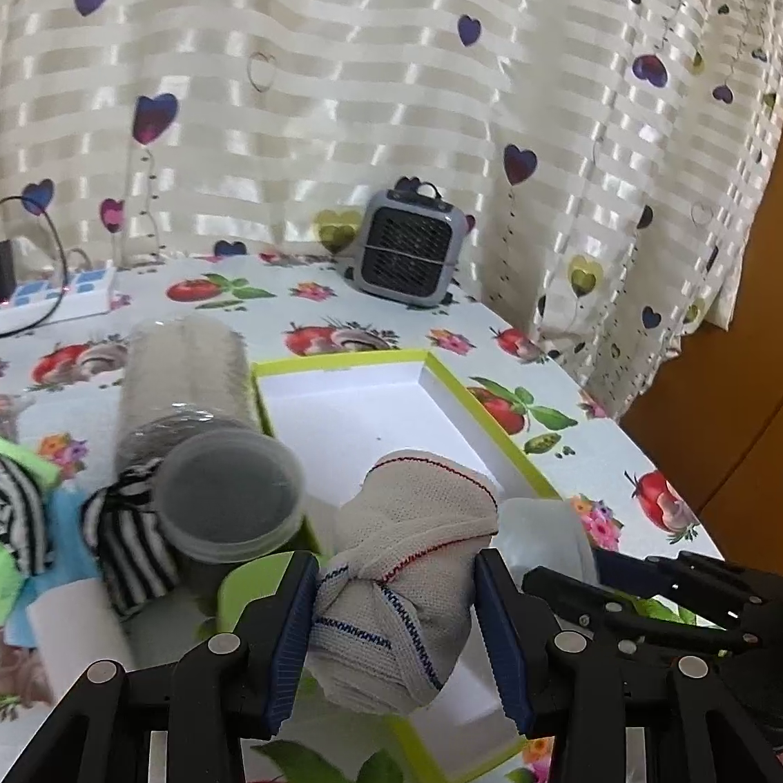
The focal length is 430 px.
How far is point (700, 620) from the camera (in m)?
0.236
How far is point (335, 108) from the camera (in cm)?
40.6
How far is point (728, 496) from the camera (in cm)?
76.9
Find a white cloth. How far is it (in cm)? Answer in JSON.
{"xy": [395, 594], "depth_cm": 10.0}
